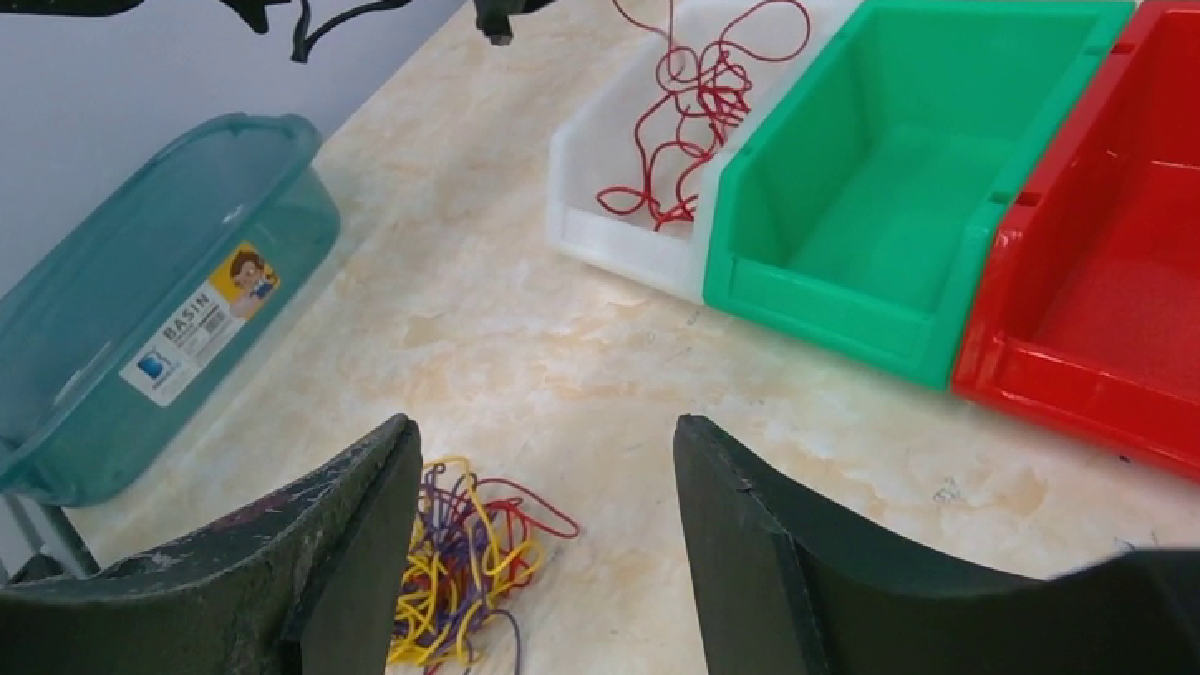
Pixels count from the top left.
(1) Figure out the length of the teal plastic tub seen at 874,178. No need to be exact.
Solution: around 18 cm
